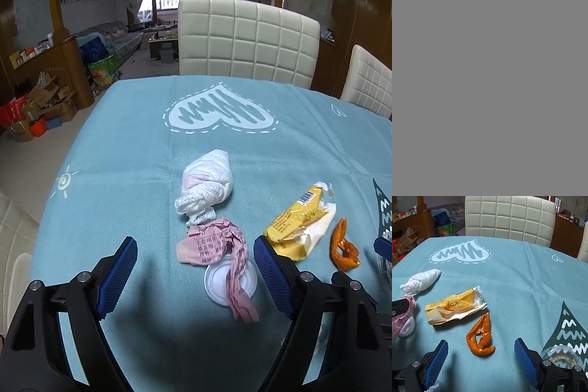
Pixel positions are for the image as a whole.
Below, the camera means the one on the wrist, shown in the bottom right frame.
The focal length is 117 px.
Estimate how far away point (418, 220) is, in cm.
135.4
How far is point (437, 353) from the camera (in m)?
0.090
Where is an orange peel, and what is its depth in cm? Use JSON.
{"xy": [481, 335], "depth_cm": 15.0}
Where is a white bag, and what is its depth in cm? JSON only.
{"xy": [420, 283], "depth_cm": 18.3}
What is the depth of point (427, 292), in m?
0.201
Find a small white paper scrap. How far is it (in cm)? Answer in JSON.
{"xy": [433, 391], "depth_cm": 10.7}
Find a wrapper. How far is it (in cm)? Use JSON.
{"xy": [453, 306], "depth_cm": 15.6}
